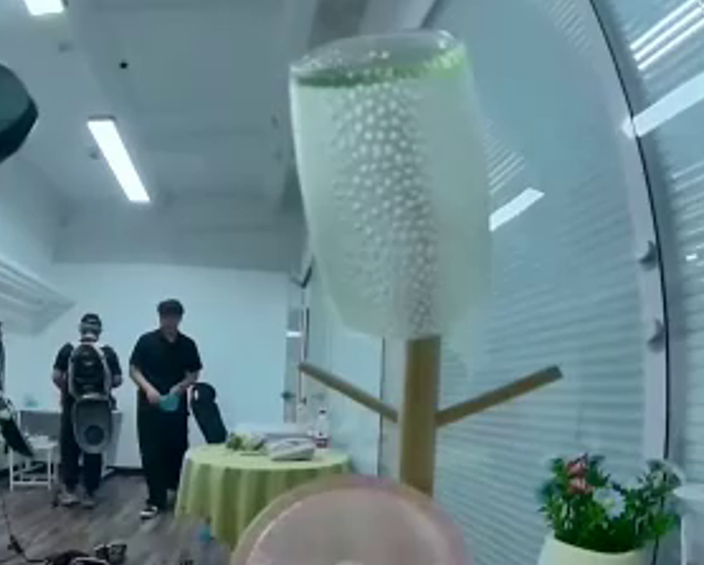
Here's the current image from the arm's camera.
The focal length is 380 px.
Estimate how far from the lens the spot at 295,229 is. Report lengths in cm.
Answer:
about 442.1 centimeters
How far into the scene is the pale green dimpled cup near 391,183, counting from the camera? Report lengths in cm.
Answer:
about 11.4 centimeters
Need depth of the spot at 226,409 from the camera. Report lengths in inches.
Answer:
about 145.1 inches
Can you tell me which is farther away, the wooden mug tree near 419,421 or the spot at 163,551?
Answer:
the spot at 163,551
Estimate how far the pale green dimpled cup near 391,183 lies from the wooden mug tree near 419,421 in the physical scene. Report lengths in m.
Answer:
about 0.115 meters
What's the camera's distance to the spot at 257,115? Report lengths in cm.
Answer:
about 319.4 centimeters
